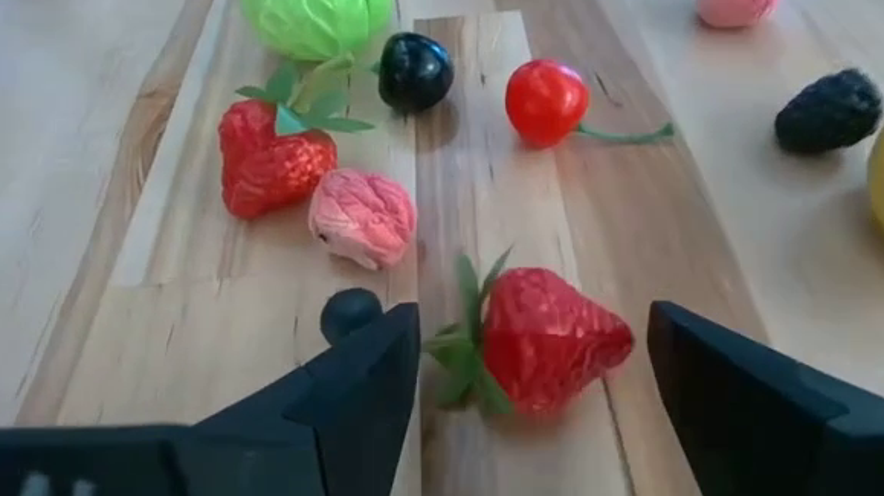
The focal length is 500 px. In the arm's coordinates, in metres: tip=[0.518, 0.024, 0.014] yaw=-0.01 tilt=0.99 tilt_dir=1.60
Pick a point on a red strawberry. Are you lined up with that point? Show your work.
Red strawberry: pixel (553, 341)
Where the gripper would land if it went straight down: (541, 320)
Error right in the picture ≈ 0.001 m
Error up in the picture ≈ -0.007 m
Picture right, in the arm's axes = (cos(yaw), sin(yaw)) = (cos(-0.01), sin(-0.01)) = (1.000, -0.010)
Picture up, in the arm's axes = (-sin(yaw), cos(yaw)) = (0.010, 1.000)
Move = error right · picture right + error up · picture up = 0.001 · (1.000, -0.010) + (-0.007) · (0.010, 1.000) = (0.001, -0.007) m
Target = tip + move = (0.518, 0.024) + (0.001, -0.007) = (0.519, 0.017) m
Distance to move = √(0.001² + (-0.007)²) = 0.007 m
Lined up (within 0.02 m)? 0.007 < 0.02, so yes
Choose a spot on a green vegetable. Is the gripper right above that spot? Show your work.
Green vegetable: pixel (313, 5)
Where the gripper would land if it went straight down: (541, 320)
Error right in the picture ≈ -0.068 m
Error up in the picture ≈ 0.104 m
Picture right, in the arm's axes = (cos(yaw), sin(yaw)) = (cos(-0.01), sin(-0.01)) = (1.000, -0.010)
Picture up, in the arm's axes = (-sin(yaw), cos(yaw)) = (0.010, 1.000)
Move = error right · picture right + error up · picture up = -0.068 · (1.000, -0.010) + 0.104 · (0.010, 1.000) = (-0.067, 0.105) m
Target = tip + move = (0.518, 0.024) + (-0.067, 0.105) = (0.451, 0.129) m
Distance to move = √((-0.067)² + 0.105²) = 0.125 m
Lined up (within 0.02 m)? 0.125 ≥ 0.02, so no
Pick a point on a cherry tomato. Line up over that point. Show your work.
Cherry tomato: pixel (547, 99)
Where the gripper would land if it went straight down: (541, 320)
Error right in the picture ≈ 0.005 m
Error up in the picture ≈ 0.070 m
Picture right, in the arm's axes = (cos(yaw), sin(yaw)) = (cos(-0.01), sin(-0.01)) = (1.000, -0.010)
Picture up, in the arm's axes = (-sin(yaw), cos(yaw)) = (0.010, 1.000)
Move = error right · picture right + error up · picture up = 0.005 · (1.000, -0.010) + 0.070 · (0.010, 1.000) = (0.006, 0.070) m
Target = tip + move = (0.518, 0.024) + (0.006, 0.070) = (0.524, 0.094) m
Distance to move = √(0.006² + 0.070²) = 0.070 m
Lined up already (within 0.02 m)? 0.070 ≥ 0.02, so no
